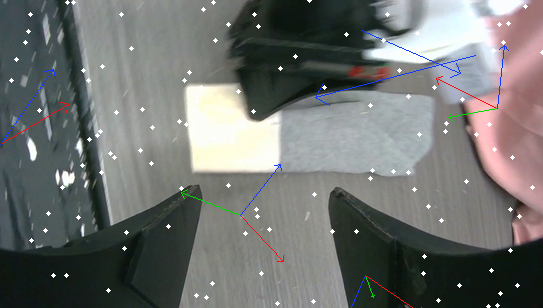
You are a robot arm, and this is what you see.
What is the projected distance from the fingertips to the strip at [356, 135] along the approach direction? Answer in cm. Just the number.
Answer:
13.0
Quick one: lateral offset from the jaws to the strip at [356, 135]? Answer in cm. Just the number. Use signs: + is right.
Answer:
+9.9
